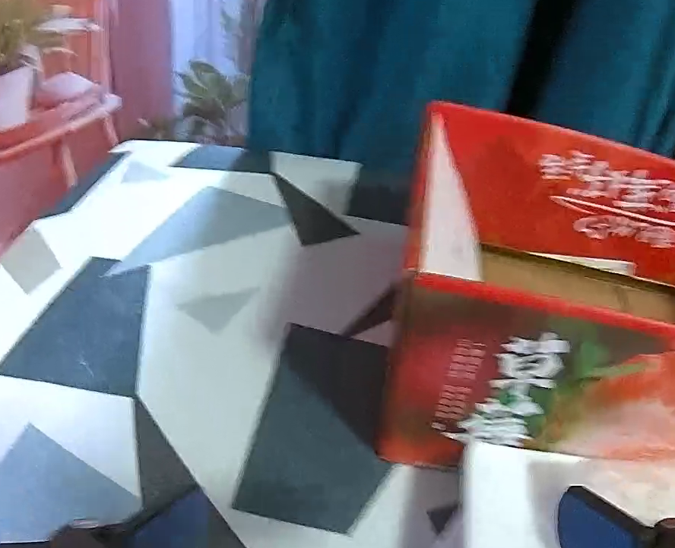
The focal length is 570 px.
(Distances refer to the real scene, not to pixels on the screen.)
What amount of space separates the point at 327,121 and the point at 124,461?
1.342ft

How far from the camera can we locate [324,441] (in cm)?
31.3

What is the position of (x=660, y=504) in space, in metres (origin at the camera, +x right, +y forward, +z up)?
(0.169, 0.244, -0.116)

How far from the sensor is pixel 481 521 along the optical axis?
241 millimetres

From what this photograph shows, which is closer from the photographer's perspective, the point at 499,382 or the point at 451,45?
the point at 499,382

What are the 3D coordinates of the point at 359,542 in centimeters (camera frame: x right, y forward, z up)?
(1.0, 26.3, -13.4)

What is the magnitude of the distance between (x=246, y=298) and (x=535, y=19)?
14.78 inches

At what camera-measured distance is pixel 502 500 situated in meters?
0.251

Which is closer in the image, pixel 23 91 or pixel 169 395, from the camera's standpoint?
pixel 169 395

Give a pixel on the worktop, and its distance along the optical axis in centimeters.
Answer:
[71,330], 36.9 centimeters

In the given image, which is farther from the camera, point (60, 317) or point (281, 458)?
point (60, 317)

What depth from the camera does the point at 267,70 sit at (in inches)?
21.26

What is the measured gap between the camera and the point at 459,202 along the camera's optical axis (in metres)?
0.418

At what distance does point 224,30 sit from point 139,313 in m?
0.733

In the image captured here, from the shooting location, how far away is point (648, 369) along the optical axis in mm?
230

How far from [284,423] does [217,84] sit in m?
0.826

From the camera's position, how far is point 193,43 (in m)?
0.917

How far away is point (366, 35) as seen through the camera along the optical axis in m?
0.504
